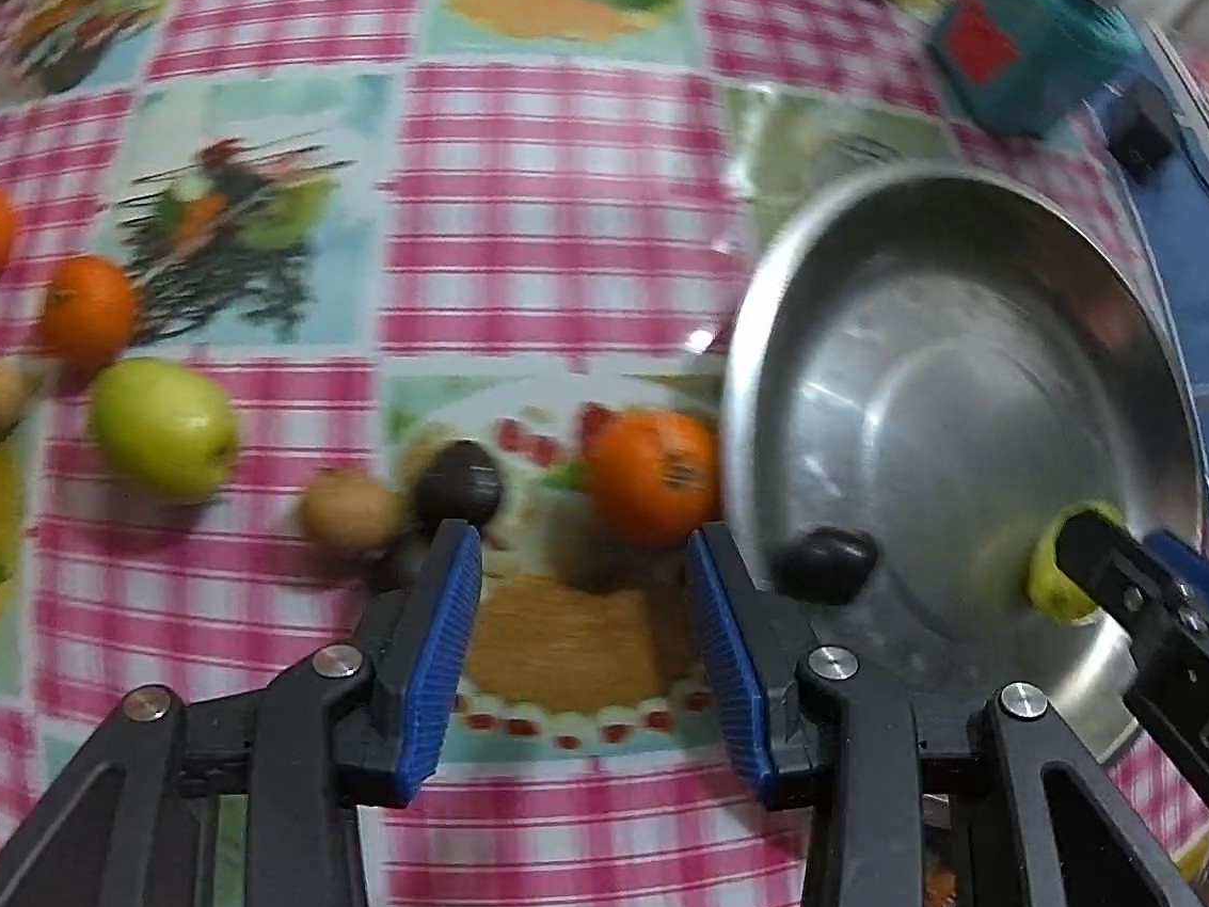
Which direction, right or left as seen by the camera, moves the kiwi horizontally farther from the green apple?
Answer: right
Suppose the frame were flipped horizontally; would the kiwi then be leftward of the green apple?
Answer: yes
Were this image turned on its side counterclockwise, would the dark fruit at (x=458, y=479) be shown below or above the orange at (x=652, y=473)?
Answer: below
